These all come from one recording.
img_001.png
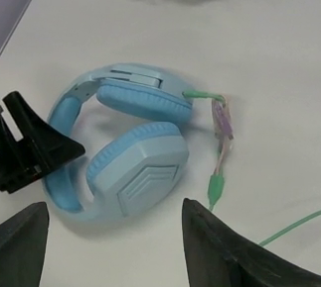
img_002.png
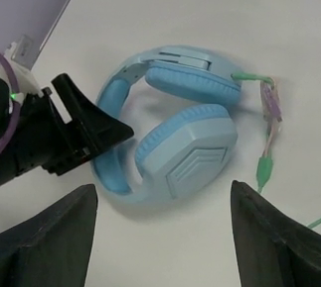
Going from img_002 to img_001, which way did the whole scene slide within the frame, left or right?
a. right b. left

b. left

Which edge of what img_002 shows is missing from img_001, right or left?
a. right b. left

b. left

